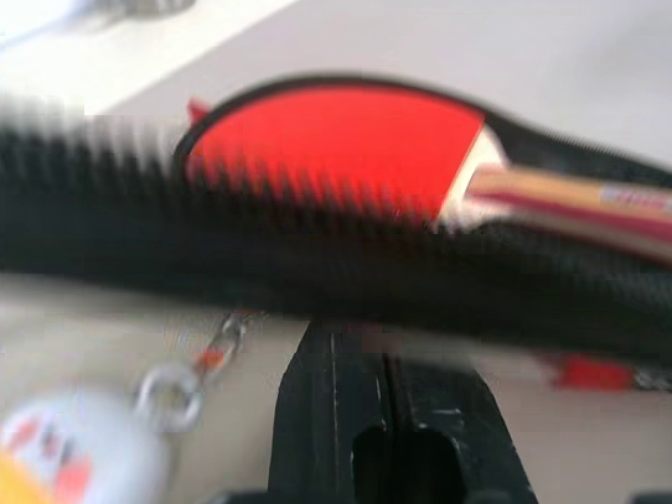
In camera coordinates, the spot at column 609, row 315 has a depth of 6.9 cm.
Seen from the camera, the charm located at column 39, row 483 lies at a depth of 13.5 cm.
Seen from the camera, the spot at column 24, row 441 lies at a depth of 14.2 cm.
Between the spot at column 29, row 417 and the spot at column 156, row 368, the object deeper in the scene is the spot at column 156, row 368.
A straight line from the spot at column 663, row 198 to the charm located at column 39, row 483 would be 25.8 cm long.
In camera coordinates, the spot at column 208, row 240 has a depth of 5.5 cm.
